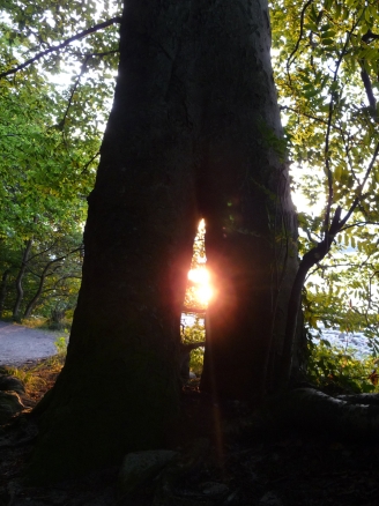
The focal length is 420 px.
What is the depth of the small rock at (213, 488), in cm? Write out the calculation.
Edge pixels: (202, 489), (229, 489)
Actual size ≈ 14.7 cm
Size in pixels = 229 - 202 = 27 px
Distance = focal length × actual size / size in pixels = 420 × 14.7 / 27 = 228.7 cm
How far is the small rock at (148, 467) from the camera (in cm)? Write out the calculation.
Edge pixels: (123, 490), (175, 451)
Actual size ≈ 38.0 cm
Size in pixels = √((175 - 123)² + (490 - 451)²) = 65 px
Distance = focal length × actual size / size in pixels = 420 × 38.0 / 65 = 245.5 cm
